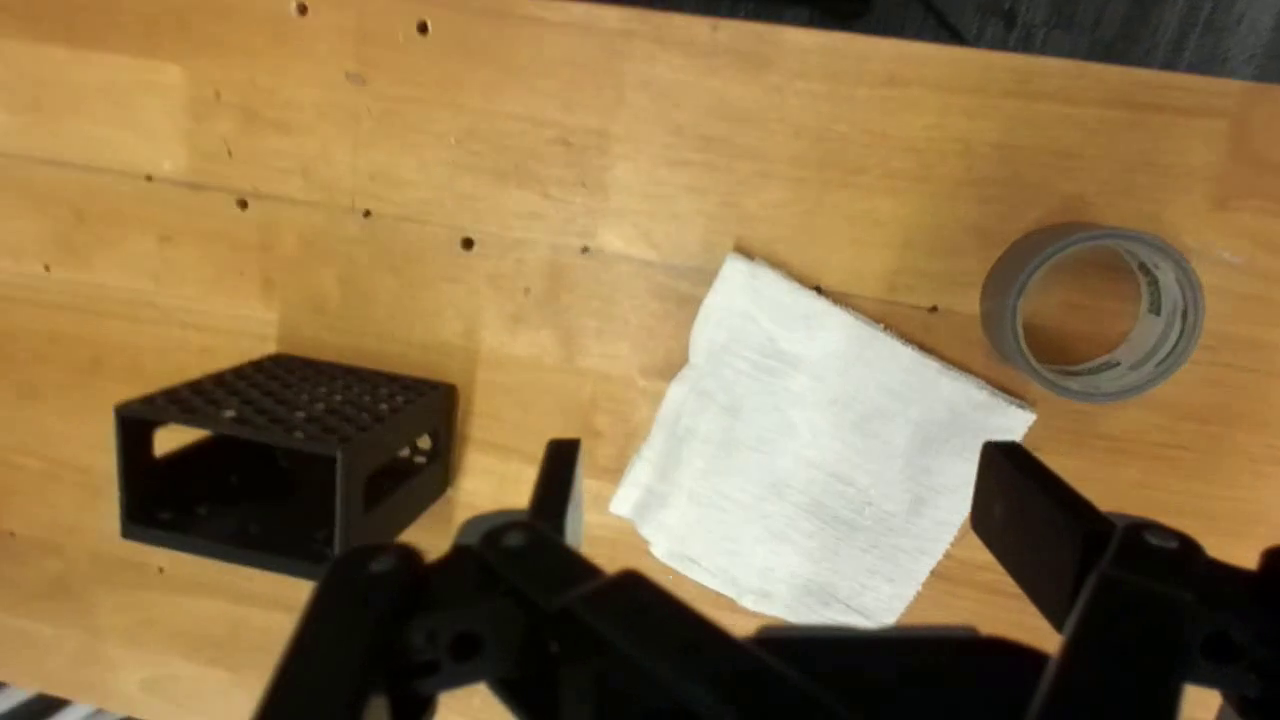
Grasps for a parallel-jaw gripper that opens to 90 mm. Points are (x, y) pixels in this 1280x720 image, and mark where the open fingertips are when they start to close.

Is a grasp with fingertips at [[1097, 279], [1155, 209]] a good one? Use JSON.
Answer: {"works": true}

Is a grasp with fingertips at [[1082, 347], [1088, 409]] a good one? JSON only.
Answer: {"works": true}

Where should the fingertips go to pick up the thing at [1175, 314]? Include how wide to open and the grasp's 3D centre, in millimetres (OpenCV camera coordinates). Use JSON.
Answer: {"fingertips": [[1101, 266], [1133, 211]], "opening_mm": 32, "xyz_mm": [254, -67, 393]}

